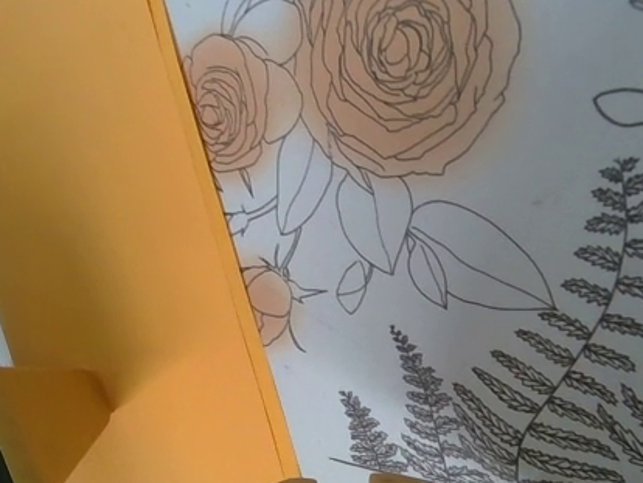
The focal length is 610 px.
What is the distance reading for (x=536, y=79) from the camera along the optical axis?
8.0 cm

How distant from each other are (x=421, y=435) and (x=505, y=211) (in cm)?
4.3

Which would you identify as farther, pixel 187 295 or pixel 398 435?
pixel 187 295

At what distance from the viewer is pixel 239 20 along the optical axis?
113 mm

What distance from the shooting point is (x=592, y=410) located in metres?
0.083

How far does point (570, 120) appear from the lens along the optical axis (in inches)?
3.09

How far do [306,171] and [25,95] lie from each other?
0.099m

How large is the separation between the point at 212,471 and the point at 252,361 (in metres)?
0.038

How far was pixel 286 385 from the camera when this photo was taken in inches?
4.91

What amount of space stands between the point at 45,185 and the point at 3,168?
0.024m

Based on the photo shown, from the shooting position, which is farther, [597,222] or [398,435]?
[398,435]

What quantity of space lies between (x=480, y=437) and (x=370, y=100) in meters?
0.057

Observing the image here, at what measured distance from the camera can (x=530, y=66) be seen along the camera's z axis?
8.1cm

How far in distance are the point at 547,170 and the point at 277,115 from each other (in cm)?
5.0

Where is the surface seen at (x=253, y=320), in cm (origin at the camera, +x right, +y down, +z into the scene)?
(-1.4, 1.7, 12.7)

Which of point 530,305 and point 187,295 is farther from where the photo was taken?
point 187,295

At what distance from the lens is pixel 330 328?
11.3 cm

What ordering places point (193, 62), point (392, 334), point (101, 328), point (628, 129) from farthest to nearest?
point (101, 328) > point (193, 62) > point (392, 334) > point (628, 129)

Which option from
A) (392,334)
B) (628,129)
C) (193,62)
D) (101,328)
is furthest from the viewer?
(101,328)

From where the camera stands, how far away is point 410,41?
0.300 ft

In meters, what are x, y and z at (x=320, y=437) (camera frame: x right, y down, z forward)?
(0.000, 0.039, 0.121)

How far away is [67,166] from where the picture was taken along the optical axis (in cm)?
16.1

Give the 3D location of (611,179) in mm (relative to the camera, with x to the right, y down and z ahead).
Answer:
(36, -8, 76)
